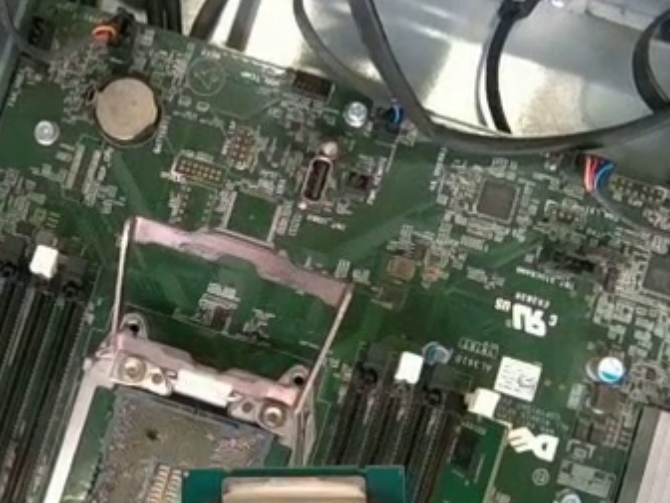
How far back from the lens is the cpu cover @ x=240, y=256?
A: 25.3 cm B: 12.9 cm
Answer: A: 25.3 cm
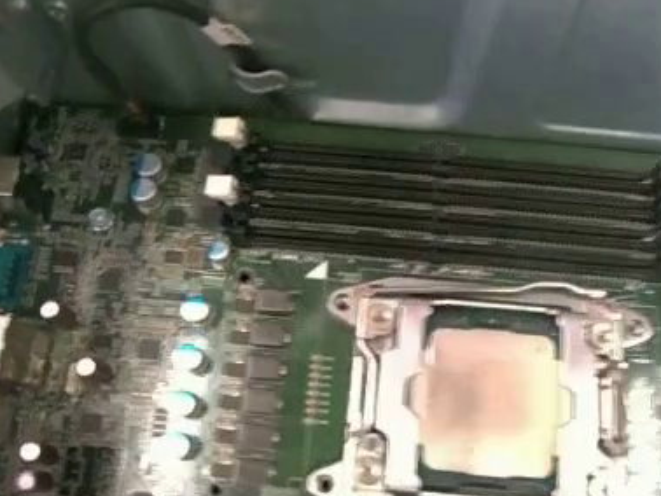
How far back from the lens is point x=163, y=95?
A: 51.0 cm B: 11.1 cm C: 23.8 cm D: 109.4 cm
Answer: C: 23.8 cm
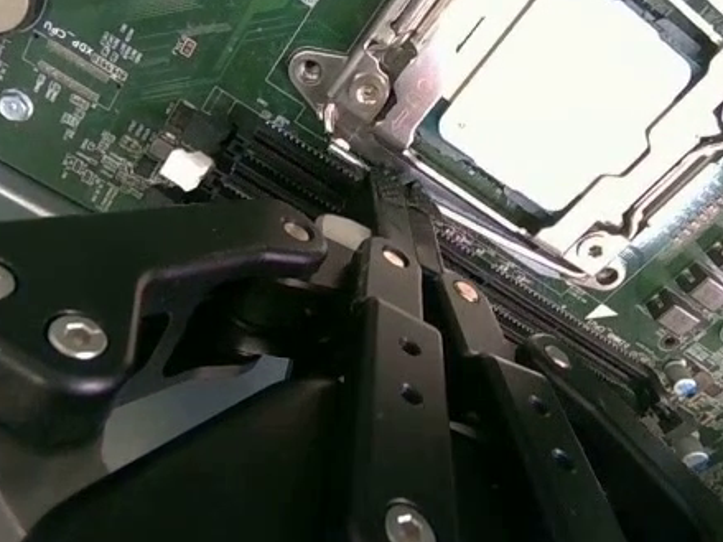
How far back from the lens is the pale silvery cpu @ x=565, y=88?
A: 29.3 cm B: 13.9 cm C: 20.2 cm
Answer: B: 13.9 cm
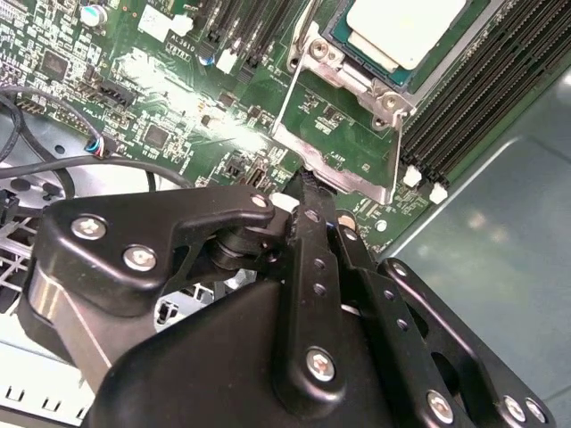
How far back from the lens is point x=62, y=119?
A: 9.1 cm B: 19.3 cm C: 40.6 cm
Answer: B: 19.3 cm
